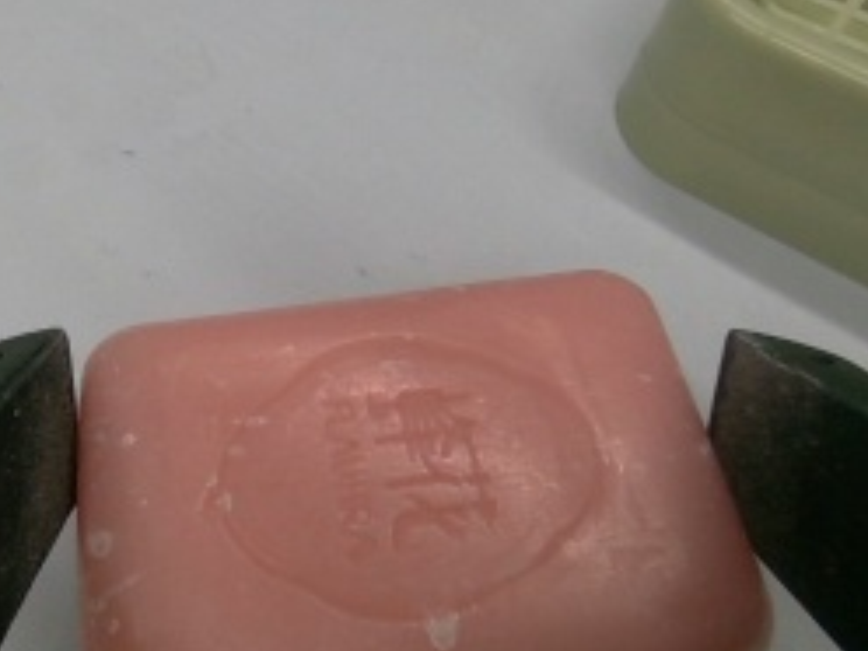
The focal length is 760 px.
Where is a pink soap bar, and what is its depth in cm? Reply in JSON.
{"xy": [414, 544], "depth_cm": 8.3}
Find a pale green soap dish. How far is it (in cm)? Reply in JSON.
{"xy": [845, 96], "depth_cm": 11.5}
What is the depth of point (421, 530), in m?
0.084
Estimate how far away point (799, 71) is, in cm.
11.7
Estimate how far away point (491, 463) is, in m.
0.087
